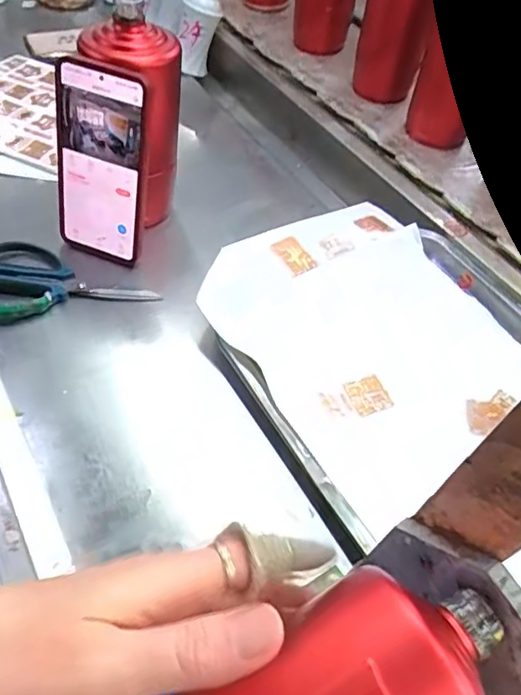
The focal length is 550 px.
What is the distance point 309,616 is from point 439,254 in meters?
0.40

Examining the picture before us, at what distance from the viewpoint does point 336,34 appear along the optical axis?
78.9cm

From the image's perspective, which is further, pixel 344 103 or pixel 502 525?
pixel 344 103

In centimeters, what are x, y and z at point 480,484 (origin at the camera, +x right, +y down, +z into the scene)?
(9.5, 5.9, 24.5)

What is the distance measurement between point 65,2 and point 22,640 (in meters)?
1.02

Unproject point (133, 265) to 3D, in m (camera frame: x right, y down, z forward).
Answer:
(-0.119, -0.077, 0.507)

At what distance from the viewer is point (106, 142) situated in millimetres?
449

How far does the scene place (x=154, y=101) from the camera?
0.44 meters

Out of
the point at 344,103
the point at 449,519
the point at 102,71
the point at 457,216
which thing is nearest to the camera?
the point at 449,519

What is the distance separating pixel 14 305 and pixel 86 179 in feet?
0.41

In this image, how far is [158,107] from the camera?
449 millimetres

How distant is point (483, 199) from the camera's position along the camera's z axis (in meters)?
0.61

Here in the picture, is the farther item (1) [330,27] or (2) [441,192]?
(1) [330,27]

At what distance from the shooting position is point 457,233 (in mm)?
552

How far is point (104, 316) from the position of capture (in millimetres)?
475

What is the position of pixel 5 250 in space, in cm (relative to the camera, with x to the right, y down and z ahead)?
(-23.5, -8.9, 49.2)

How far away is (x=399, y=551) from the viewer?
29.8cm

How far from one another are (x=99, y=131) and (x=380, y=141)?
0.36 metres

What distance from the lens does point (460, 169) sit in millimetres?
642

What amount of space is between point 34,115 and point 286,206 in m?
0.33

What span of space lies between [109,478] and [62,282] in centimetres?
19.0

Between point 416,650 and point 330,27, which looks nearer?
point 416,650

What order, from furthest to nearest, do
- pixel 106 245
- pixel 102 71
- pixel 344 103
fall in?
pixel 344 103
pixel 106 245
pixel 102 71
